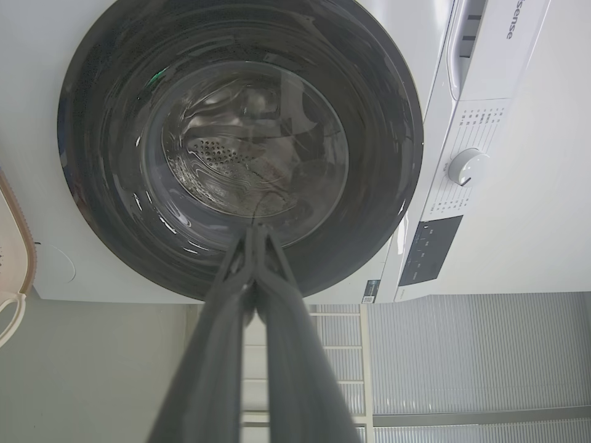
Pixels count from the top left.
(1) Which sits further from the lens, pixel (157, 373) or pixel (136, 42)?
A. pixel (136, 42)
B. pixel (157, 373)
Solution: B
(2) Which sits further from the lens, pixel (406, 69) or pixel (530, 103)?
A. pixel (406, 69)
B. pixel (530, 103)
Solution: B
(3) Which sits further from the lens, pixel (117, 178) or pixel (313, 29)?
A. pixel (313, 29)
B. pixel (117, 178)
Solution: B
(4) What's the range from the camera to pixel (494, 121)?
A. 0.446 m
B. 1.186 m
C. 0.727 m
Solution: A
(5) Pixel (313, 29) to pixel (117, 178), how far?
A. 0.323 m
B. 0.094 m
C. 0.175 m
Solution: A
